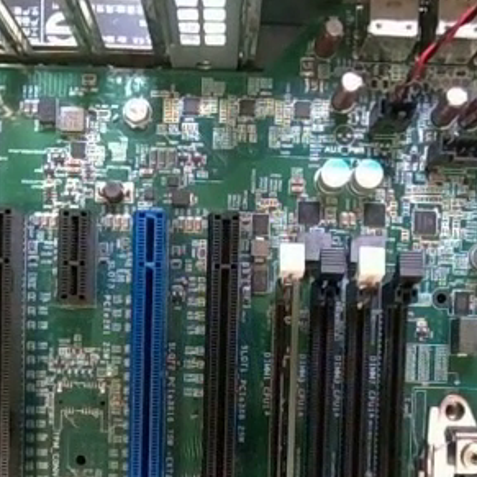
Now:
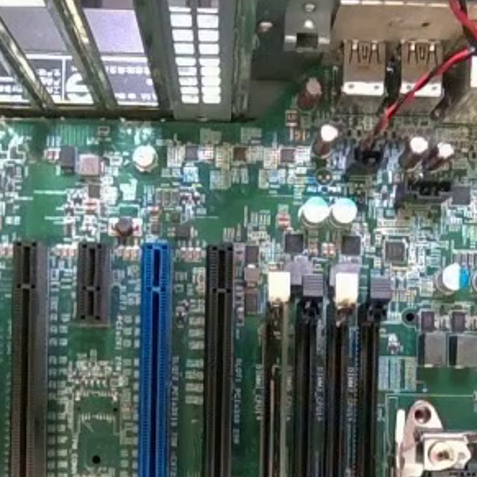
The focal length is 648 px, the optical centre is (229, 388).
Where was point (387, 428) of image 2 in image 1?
[414, 426]
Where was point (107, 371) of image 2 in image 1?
[93, 359]
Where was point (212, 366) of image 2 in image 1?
[214, 353]
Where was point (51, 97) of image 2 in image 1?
[28, 40]
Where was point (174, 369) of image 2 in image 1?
[170, 357]
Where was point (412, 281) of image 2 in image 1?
[444, 257]
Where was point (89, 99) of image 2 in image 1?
[72, 41]
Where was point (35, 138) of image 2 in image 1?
[9, 88]
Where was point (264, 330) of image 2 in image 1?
[274, 312]
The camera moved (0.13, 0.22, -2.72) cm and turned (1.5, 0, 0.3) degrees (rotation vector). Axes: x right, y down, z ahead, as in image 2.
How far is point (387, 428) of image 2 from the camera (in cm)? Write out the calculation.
Same point in image 1: (414, 426)
Lens distortion: small
Without the rotation = (414, 426) rotated by (-1.5, 0, -0.3) degrees = (415, 442)
Disparity in x = 415 - 387 = 28 px
Pixels from centre = 415 - 229 = 186 px
Depth = (focal length * move right - pixels from centre * move ahead) / disparity = (648 * 0.13 - 186 * (-2.72)) / 28 = (84.24 - (-505.92)) / 28 = 590.16 / 28 = 21.1 cm
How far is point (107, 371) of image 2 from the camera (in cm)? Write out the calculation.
Same point in image 1: (93, 359)
Lens distortion: small
Without the rotation = (93, 359) rotated by (-1.5, 0, -0.3) degrees = (93, 377)
Disparity in x = 93 - 107 = -14 px
Pixels from centre = 93 - 229 = -136 px
Depth = (focal length * move right - pixels from centre * move ahead) / disparity = (648 * 0.13 - (-136) * (-2.72)) / (-14) = (84.24 - 369.92) / (-14) = -285.68 / (-14) = 20.4 cm
